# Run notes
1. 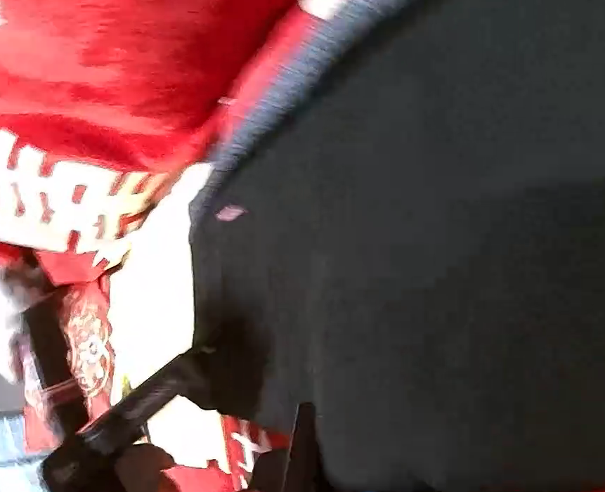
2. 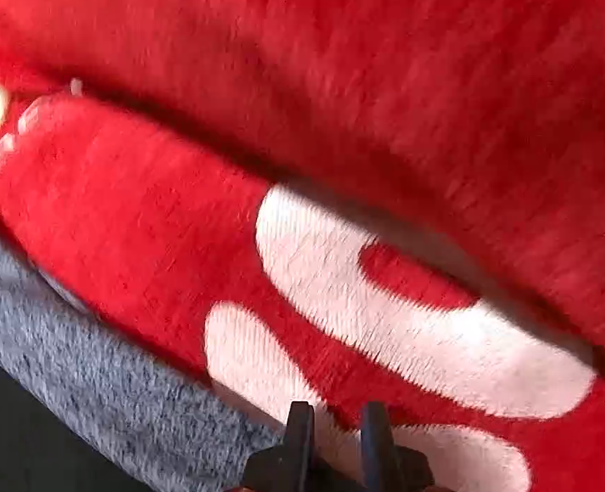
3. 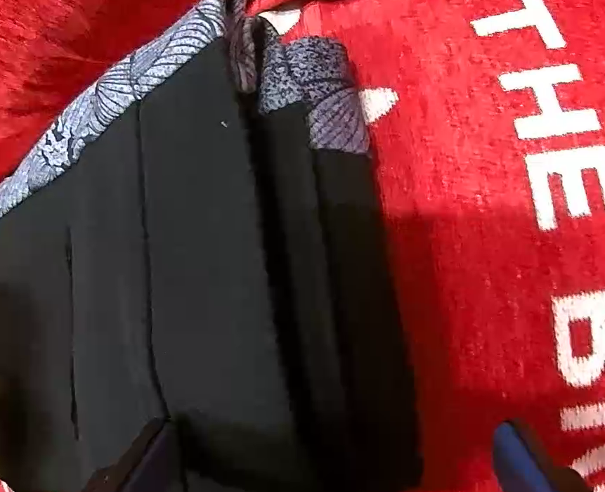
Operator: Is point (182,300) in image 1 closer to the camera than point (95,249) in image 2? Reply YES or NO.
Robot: NO.
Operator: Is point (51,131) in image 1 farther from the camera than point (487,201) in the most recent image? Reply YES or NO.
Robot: YES.
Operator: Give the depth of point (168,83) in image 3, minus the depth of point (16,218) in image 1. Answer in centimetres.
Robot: -45.5
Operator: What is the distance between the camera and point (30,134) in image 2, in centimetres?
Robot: 22.5
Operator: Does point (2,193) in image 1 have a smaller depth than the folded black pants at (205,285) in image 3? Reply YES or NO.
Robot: NO.
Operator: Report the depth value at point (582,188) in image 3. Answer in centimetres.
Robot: 13.1
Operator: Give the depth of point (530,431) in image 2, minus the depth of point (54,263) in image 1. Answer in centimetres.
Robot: -64.8
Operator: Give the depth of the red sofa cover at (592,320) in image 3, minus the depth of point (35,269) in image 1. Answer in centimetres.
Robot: -70.8
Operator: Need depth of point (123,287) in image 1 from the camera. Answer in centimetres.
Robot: 75.7
